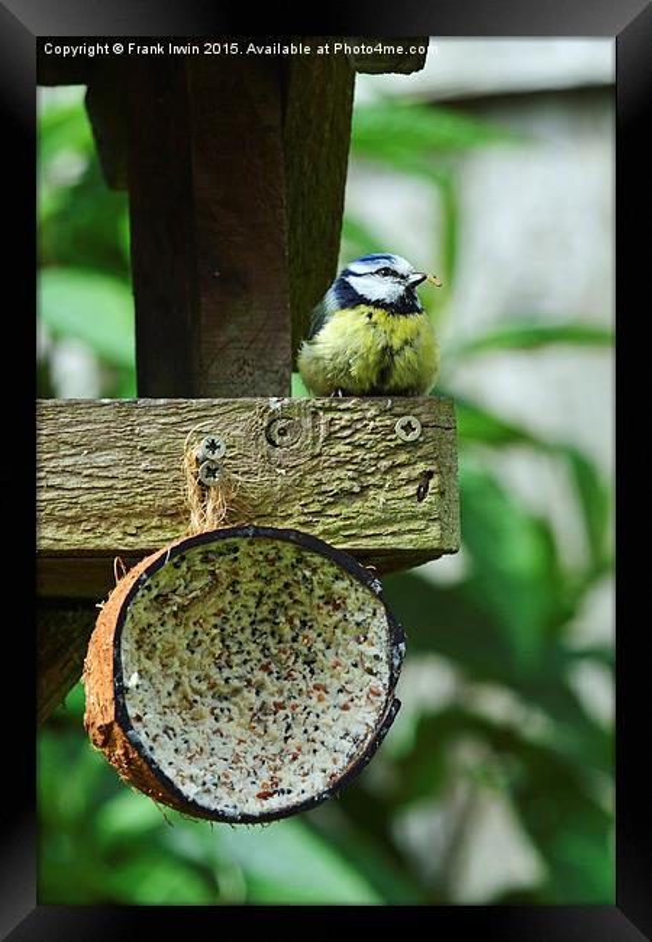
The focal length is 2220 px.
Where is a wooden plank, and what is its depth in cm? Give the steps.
Pixel: (267, 464)
Endpoints: (38, 487), (455, 470)
Span in the image = √((455 − 38)² + (487 − 470)²) = 417 px
Real span ≈ 15.4 cm
Depth = focal length × real span ÷ span in the image = 2220 × 15.4 ÷ 417 = 82.0 cm
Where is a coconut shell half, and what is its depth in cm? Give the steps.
Pixel: (244, 674)
Endpoints: (87, 720), (400, 628)
Span in the image = √((400 − 87)² + (720 − 628)²) = 326 px
Real span ≈ 11.5 cm
Depth = focal length × real span ÷ span in the image = 2220 × 11.5 ÷ 326 = 78.3 cm
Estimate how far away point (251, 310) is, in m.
0.909
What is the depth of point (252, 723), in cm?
79.6
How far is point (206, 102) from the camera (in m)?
0.931
